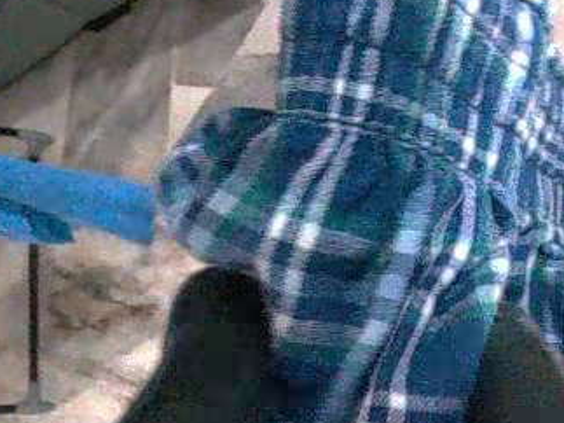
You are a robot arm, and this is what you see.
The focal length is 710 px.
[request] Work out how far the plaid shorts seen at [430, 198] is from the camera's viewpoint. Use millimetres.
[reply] 82 mm
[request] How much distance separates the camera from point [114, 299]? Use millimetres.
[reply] 1228 mm
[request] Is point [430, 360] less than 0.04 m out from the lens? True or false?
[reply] False
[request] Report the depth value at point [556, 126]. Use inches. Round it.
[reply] 5 in
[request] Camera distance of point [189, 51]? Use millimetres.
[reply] 1249 mm
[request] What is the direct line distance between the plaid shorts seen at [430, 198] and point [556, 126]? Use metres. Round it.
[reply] 0.07 m
